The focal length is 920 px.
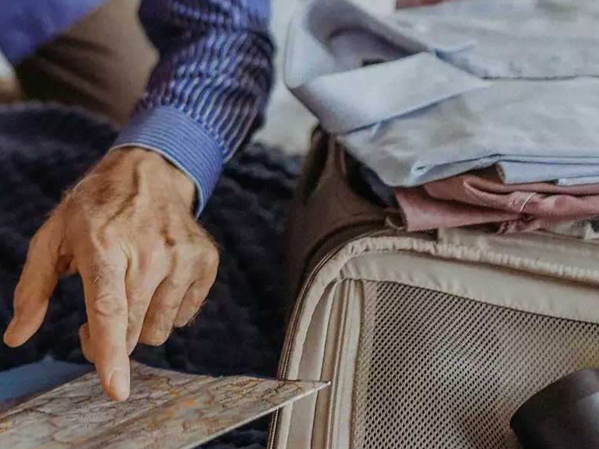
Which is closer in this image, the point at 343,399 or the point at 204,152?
the point at 343,399

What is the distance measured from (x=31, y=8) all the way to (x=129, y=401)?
0.77 metres

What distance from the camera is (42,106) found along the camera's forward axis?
115 centimetres

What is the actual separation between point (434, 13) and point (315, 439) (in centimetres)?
53

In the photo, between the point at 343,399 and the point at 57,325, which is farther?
the point at 57,325

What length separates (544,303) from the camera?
647 millimetres

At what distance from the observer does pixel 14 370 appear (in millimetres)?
713

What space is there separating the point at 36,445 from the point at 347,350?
0.67 feet

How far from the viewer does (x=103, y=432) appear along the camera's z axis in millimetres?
547

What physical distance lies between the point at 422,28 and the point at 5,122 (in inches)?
20.9

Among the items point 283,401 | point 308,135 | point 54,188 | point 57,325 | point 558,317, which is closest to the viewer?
point 283,401

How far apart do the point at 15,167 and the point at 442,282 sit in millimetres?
544

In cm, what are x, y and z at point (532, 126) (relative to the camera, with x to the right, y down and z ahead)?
(18, -7, 68)

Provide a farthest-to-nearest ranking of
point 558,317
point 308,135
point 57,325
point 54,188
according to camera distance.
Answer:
1. point 308,135
2. point 54,188
3. point 57,325
4. point 558,317

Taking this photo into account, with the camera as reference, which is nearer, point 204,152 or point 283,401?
point 283,401

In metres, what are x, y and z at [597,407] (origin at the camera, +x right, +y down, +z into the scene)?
(0.18, 0.11, 0.55)

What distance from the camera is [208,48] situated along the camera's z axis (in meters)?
0.90

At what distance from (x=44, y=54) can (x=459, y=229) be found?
90cm

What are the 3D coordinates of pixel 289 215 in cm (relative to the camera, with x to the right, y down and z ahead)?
(-1, -1, 91)

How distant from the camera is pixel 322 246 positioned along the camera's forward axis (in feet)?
2.31

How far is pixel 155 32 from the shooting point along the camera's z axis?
0.98 meters

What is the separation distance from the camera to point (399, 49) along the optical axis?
2.83 ft

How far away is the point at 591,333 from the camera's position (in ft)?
2.09
